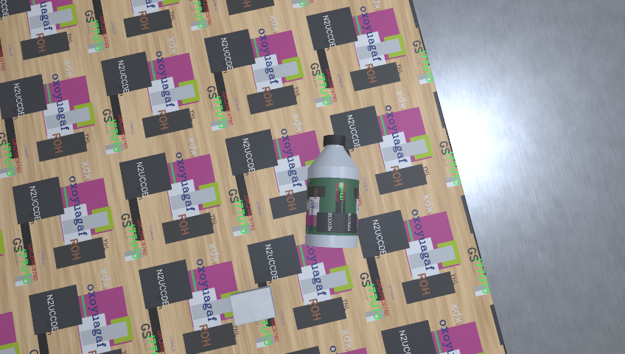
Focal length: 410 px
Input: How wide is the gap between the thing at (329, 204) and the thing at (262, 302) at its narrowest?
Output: Around 7.6 cm
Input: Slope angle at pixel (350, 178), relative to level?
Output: Around 38°
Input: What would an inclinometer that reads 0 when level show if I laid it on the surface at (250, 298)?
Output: Around 0°
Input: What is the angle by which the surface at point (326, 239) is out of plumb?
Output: Around 78°
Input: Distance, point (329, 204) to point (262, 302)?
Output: Around 16.4 cm
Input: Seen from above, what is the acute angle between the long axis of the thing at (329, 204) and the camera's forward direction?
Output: Around 3°
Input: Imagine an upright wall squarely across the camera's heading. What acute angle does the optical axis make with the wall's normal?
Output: Around 84°
